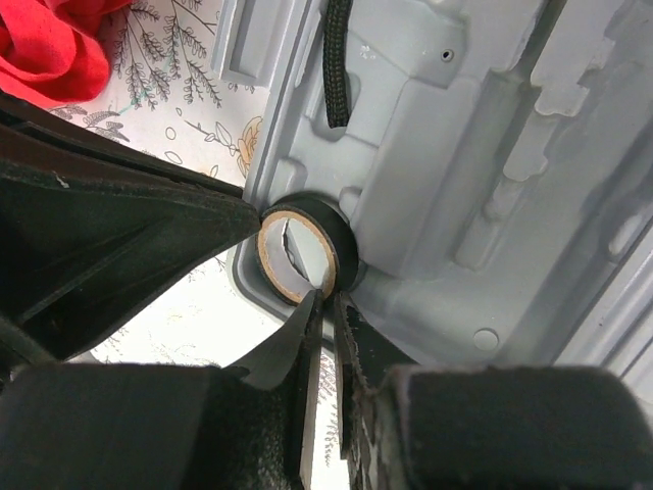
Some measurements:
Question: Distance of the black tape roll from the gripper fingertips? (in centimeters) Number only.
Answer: 3.3

